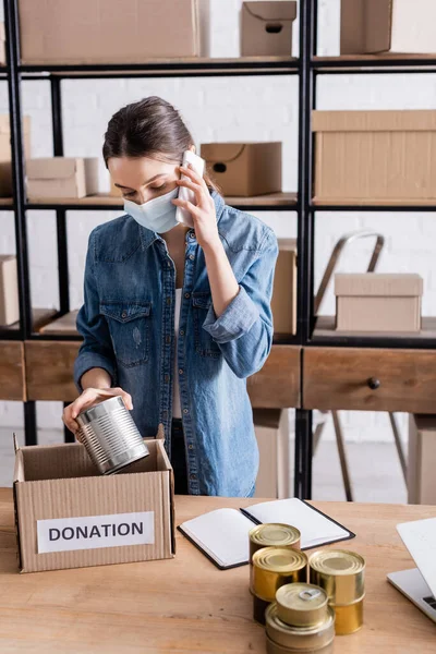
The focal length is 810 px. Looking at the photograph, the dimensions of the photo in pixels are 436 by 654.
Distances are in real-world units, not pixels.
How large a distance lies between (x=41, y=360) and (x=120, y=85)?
65.2 inches

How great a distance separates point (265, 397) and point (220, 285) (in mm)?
1192

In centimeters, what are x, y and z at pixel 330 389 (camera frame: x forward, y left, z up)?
(263, -37, -20)

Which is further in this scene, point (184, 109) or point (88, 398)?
point (184, 109)

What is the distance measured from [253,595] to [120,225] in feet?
3.21

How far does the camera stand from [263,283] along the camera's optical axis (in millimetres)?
1669

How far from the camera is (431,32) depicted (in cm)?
242

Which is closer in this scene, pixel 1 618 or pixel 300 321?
pixel 1 618

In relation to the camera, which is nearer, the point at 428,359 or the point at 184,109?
the point at 428,359

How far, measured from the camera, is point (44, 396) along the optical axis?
2762mm

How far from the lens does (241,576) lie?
1186 millimetres

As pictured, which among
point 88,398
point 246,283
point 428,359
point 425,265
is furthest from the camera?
point 425,265

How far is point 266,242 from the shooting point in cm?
167

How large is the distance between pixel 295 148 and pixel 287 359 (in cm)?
147

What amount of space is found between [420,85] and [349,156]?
1361mm

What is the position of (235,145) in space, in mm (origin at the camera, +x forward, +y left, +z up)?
(2627, -59, 591)

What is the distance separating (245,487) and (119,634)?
2.56 feet

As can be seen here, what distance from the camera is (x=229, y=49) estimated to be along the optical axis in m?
3.72

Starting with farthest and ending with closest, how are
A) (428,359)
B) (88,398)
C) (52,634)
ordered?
(428,359) > (88,398) > (52,634)

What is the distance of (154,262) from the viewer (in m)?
1.73

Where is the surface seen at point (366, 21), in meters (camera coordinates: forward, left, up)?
(2.49, -0.46, 0.94)

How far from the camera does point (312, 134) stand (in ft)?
8.34

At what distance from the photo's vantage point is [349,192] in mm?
2543
